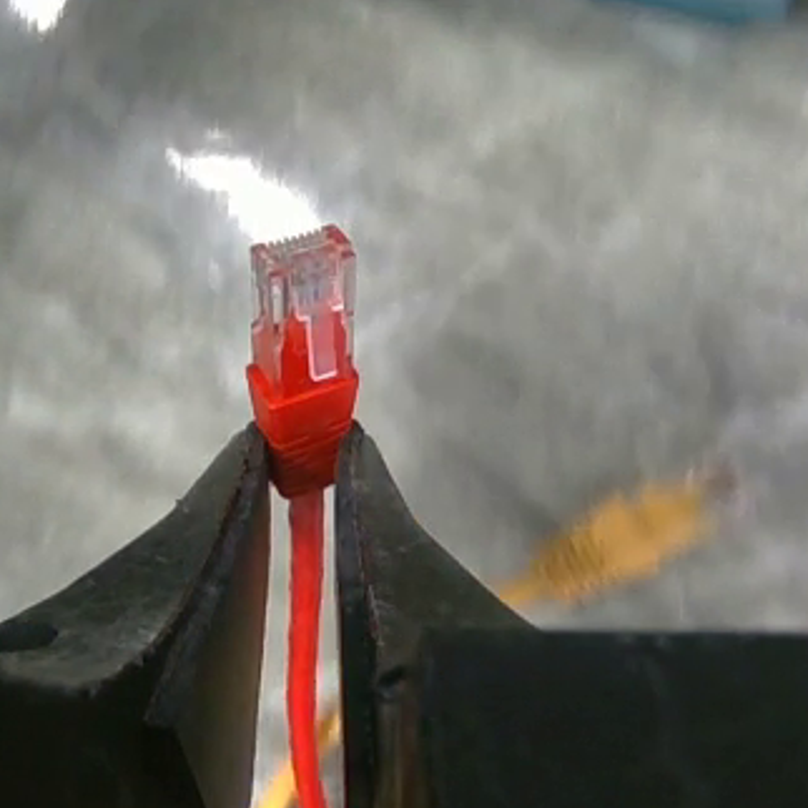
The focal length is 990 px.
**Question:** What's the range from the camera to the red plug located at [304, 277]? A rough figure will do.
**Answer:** around 12 cm

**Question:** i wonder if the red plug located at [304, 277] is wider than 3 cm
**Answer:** nope

